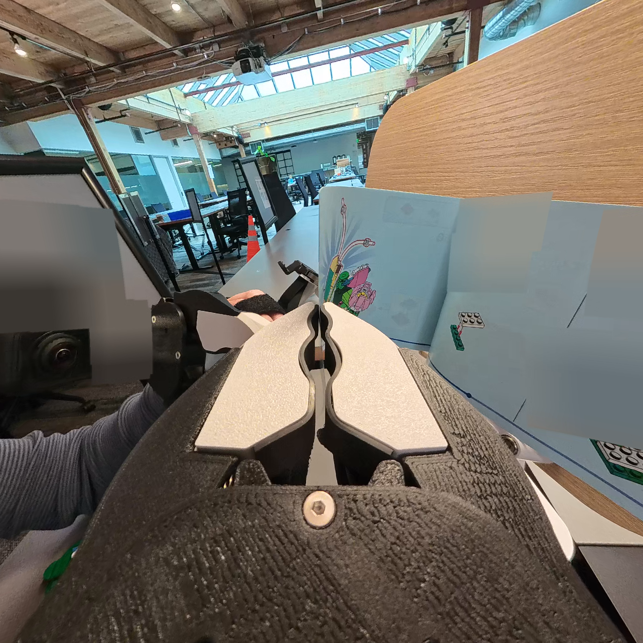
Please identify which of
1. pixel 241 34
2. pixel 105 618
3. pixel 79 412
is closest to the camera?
pixel 105 618

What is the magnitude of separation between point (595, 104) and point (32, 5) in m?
6.28

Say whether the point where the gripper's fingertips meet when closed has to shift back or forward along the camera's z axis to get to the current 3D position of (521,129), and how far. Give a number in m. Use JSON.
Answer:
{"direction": "forward", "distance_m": 0.023}

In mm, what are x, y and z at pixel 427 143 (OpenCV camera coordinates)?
(93, -156, 237)

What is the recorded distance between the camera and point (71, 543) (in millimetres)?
312

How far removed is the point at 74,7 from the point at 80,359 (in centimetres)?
616.6

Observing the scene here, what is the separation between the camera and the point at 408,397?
0.08 m

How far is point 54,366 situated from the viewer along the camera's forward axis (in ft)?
0.51

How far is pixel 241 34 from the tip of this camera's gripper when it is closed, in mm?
6638

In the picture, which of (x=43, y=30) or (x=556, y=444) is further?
(x=43, y=30)

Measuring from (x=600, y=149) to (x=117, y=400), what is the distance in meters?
2.18

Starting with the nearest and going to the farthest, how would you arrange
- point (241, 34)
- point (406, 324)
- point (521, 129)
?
point (521, 129) → point (406, 324) → point (241, 34)

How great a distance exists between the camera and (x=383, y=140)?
0.969ft

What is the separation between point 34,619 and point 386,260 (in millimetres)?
230

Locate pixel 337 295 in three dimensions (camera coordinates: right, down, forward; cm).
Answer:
(1.5, -2.4, 24.2)

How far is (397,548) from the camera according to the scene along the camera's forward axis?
0.146ft

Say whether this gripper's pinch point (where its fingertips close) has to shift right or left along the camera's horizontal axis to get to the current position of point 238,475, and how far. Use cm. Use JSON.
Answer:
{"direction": "left", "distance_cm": 1.8}

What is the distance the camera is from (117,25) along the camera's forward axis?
4062 mm

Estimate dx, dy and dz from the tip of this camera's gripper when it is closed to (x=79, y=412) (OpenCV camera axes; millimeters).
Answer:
(-1469, 561, 1492)

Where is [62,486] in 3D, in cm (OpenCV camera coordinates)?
(-28.5, 18.1, 29.6)

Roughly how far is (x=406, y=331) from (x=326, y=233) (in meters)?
0.11

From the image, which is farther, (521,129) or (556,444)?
(521,129)

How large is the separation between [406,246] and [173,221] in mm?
4362

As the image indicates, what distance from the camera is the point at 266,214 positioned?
132.7cm

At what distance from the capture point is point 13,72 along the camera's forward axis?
4.05m

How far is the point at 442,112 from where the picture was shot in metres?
0.22
